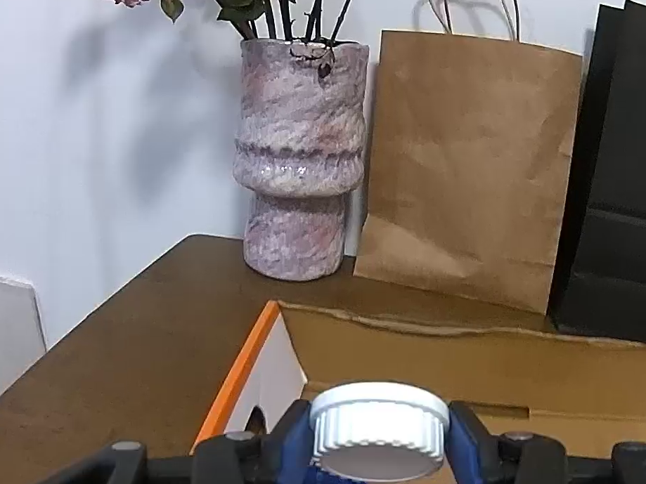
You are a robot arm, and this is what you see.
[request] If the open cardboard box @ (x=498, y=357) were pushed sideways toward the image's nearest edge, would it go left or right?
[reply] right
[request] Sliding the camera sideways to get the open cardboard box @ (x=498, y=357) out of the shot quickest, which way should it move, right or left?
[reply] left
